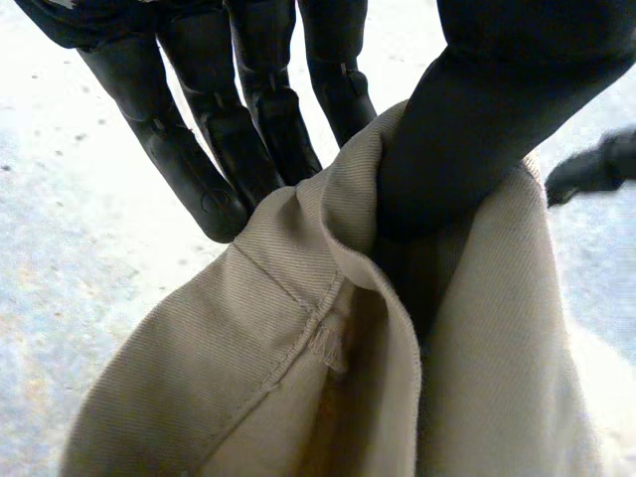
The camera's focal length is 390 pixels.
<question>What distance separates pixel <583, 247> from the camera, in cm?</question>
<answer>roughly 69.9 cm</answer>
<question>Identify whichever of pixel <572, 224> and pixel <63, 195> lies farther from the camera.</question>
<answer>pixel <572, 224></answer>
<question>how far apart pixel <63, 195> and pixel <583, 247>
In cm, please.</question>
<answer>roughly 86.0 cm</answer>
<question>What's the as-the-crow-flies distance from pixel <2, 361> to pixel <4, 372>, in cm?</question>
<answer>roughly 1.3 cm</answer>
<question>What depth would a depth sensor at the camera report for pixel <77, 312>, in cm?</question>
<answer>roughly 50.5 cm</answer>
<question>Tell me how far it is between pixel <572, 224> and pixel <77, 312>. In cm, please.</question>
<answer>roughly 81.8 cm</answer>
